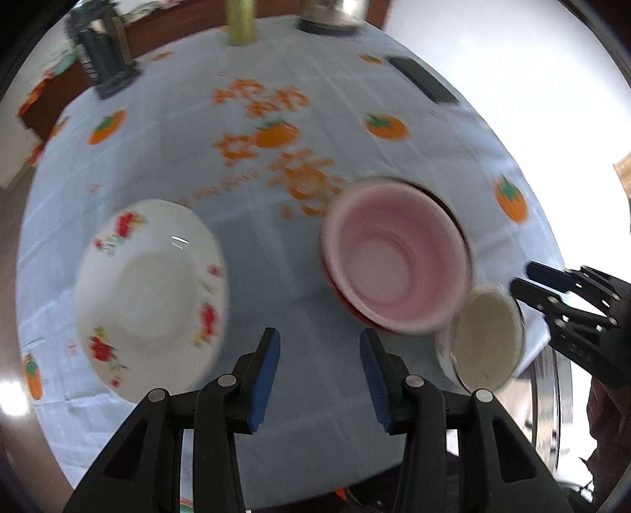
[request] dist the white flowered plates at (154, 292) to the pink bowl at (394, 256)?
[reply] 0.227 meters
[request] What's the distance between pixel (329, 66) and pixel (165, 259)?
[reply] 0.400 meters
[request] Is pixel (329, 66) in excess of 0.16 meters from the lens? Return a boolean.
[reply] true
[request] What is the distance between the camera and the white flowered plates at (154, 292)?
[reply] 0.187 meters
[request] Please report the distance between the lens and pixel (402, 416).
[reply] 0.064 meters
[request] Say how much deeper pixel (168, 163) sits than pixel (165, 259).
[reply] 0.043 meters
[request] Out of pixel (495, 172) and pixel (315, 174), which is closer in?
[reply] pixel (315, 174)
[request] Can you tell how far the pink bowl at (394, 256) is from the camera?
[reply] 0.217 meters
